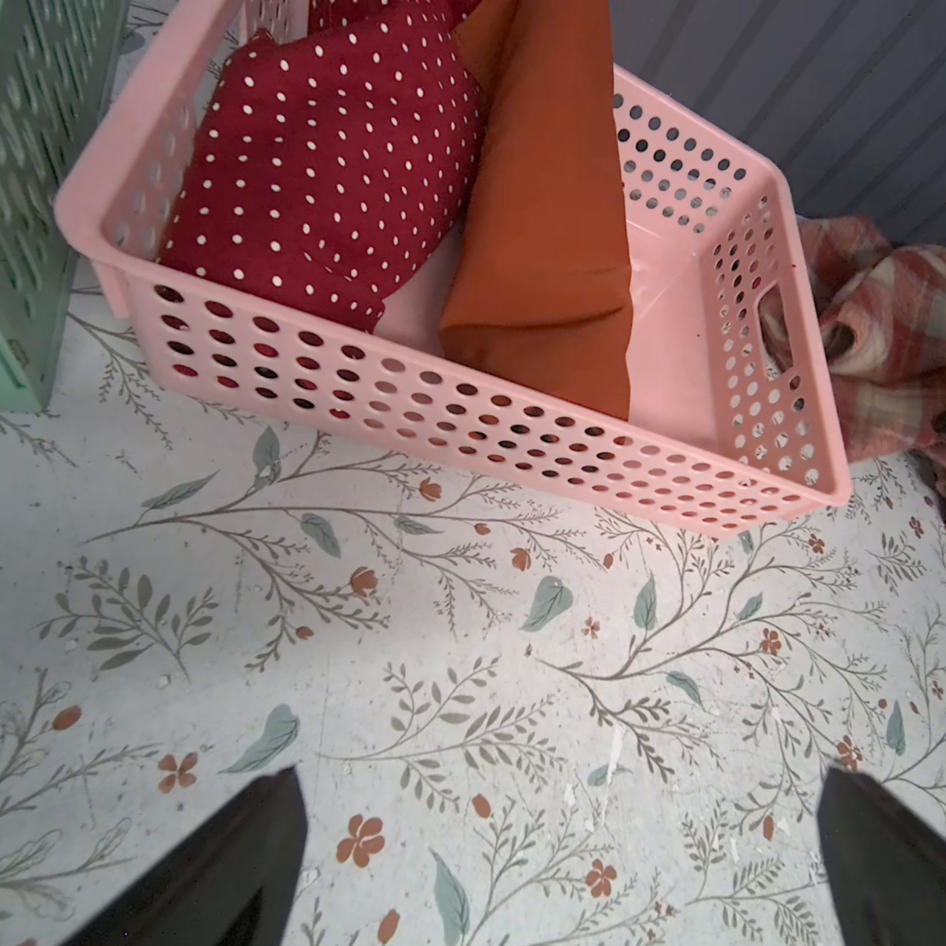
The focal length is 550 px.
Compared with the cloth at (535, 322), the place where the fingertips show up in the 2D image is lower.
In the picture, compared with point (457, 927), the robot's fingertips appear higher.
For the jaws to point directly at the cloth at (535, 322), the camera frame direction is up.
